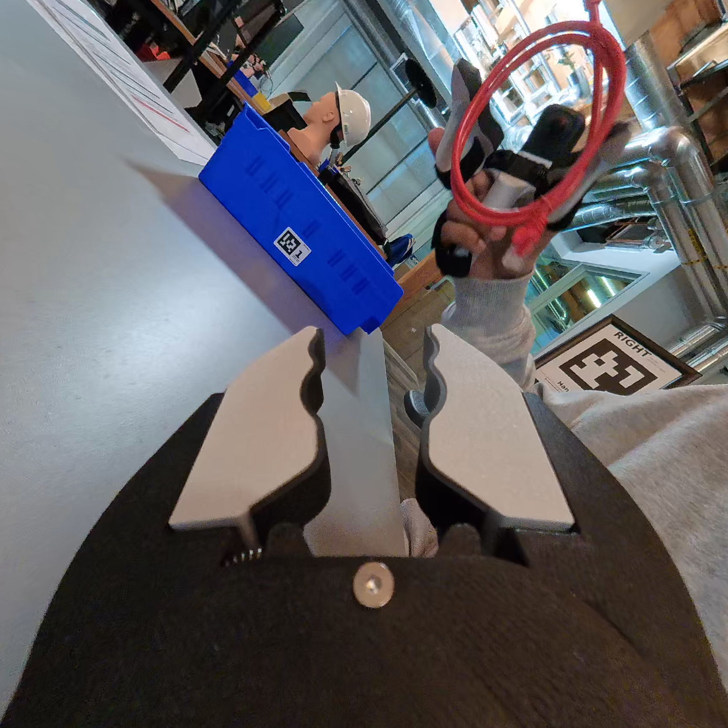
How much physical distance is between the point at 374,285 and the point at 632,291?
3339 mm

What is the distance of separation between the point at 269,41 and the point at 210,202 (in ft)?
19.817

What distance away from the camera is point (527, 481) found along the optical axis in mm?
68

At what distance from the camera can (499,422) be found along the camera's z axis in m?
0.081

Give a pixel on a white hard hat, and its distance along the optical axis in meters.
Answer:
(353, 113), 1.541 meters

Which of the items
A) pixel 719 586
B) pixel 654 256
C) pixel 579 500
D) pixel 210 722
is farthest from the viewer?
pixel 654 256

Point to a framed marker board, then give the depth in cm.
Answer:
(607, 367), 84.1 cm

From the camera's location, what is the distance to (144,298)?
20.1 cm

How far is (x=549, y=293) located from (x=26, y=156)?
174.08 inches

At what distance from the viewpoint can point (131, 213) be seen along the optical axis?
248mm

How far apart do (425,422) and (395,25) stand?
6261 mm

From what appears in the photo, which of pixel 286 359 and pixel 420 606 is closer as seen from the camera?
pixel 420 606

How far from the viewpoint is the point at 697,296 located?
2557mm

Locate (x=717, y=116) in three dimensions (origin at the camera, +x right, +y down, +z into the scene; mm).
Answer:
(2682, -1886, 2402)

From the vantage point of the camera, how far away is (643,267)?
2.943 m

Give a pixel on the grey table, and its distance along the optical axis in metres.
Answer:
(59, 296), 0.157 metres

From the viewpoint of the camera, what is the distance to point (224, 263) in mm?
318

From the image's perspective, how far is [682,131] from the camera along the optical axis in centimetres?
187.9

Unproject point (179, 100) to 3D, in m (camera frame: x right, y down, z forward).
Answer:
(-1.345, -1.943, 2.509)

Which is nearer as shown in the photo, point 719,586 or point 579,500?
point 579,500
